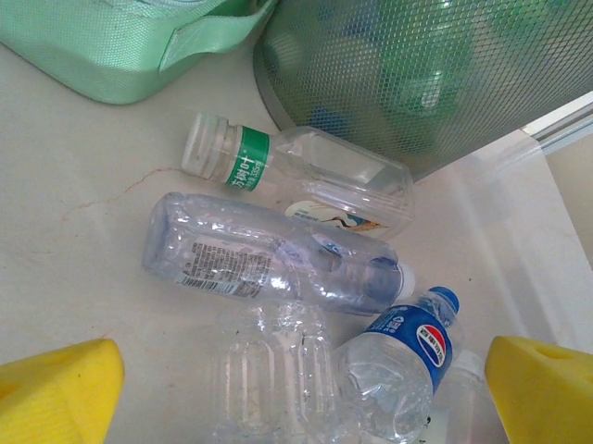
Along the camera's viewing axis, point 245,356 is 16.7 cm out.
Point 38,424 sits 6.6 cm from the camera.
Measured from the camera, point 575,393 is 6.5 cm away.
Of the pair point 45,334 and point 91,117, the one farther out is point 91,117.
The distance between the lens and point 308,225 is 21.9 cm.
